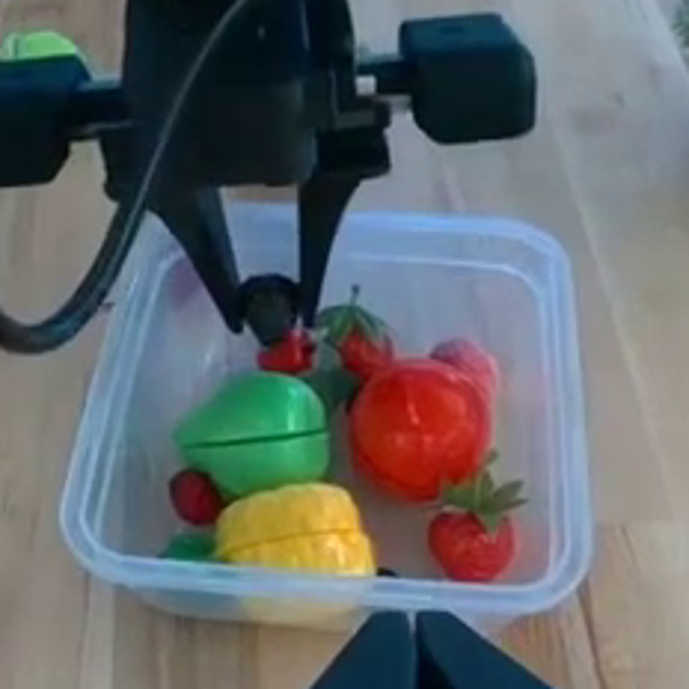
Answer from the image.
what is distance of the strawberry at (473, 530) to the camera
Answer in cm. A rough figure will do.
Approx. 36 cm

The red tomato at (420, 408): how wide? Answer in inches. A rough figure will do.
Approx. 2 in

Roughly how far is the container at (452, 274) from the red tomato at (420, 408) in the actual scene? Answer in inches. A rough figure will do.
Approx. 3 in

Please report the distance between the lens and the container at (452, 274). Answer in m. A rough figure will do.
Approx. 0.40 m

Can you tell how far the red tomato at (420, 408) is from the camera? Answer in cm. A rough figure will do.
Approx. 36 cm

